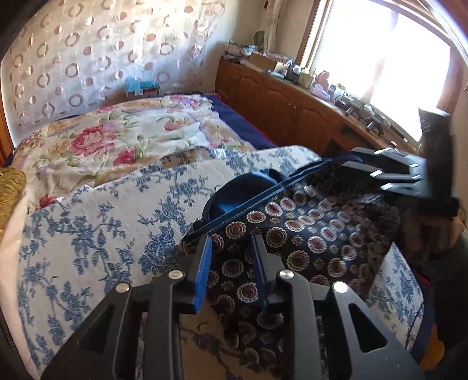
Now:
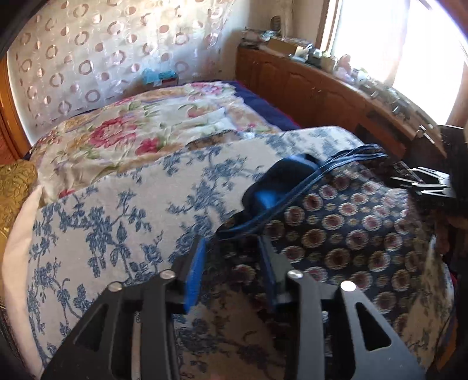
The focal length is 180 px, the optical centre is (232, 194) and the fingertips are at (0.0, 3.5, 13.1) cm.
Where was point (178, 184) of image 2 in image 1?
[148, 199]
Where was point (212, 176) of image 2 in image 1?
[176, 193]
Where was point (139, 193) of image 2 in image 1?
[115, 206]
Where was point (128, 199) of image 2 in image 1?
[107, 210]
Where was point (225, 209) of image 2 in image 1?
[185, 222]
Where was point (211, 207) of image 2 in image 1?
[173, 219]
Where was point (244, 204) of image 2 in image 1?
[204, 212]
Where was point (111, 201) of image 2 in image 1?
[93, 211]
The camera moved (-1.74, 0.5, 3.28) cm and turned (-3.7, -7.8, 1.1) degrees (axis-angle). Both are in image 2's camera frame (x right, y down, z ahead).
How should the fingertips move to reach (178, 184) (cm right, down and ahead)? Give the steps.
Same point in image 1: (148, 199)
Lens distortion: small
Without the rotation = (148, 199) rotated by (3.7, 7.8, -1.1) degrees = (176, 189)
Shift in y = 189 − 184 = 5 px, too small to triangulate
Depth ≈ 16.6 cm
Right of the camera ≈ -5.2 cm
Down from the camera ≈ -1.0 cm
From the fingertips = (right, down, depth) − fingertips = (-5.2, -1.0, 16.6) − (0.0, 3.5, 13.1) = (-5.2, -4.5, 3.5) cm
Between the fingers? no
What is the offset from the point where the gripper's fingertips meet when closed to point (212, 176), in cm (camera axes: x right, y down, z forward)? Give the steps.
Same point in image 1: (176, 193)
Lens distortion: too large to triangulate
Depth ≈ 17.6 cm
Right of the camera = (x − centre x) × depth ÷ focal length = (212 − 232) × 17.6 ÷ 180 = -2.0 cm
Down from the camera = (y − centre y) × depth ÷ focal length = (176 − 194) × 17.6 ÷ 180 = -1.8 cm
From the fingertips = (right, down, depth) − fingertips = (-2.0, -1.8, 17.6) − (0.0, 3.5, 13.1) = (-2.0, -5.3, 4.5) cm
Between the fingers? no
